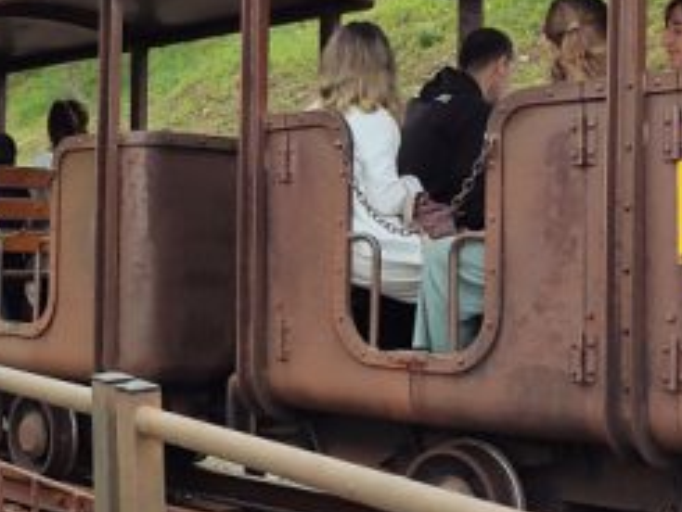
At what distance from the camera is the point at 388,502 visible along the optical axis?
5.92ft

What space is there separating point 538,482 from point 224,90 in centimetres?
1861

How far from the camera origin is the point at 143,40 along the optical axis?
25.4 feet

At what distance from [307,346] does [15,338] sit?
1.85 metres

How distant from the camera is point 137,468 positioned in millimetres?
2236

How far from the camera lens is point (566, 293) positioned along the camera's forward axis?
4390 mm

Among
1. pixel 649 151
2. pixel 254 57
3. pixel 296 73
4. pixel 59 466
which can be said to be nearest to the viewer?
pixel 649 151

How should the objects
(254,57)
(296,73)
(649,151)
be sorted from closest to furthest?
(649,151) < (254,57) < (296,73)

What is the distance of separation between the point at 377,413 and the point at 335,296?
0.43 meters

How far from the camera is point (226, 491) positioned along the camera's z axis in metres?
6.42

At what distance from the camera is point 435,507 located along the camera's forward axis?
1.71 m

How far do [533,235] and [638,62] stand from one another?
2.07 ft

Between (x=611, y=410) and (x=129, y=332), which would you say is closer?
(x=611, y=410)

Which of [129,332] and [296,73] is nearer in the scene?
[129,332]

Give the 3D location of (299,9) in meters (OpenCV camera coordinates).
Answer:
(-0.21, -1.20, 6.96)

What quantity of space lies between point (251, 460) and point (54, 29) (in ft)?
19.9

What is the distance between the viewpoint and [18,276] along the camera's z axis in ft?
24.7

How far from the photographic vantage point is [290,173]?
5257 mm

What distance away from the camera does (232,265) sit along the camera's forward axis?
20.2ft

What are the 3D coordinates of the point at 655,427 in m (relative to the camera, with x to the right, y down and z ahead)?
(0.88, 0.48, 4.21)

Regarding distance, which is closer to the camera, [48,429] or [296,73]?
[48,429]

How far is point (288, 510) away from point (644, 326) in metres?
2.18

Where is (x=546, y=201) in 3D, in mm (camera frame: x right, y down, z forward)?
(613, -165, 4445)
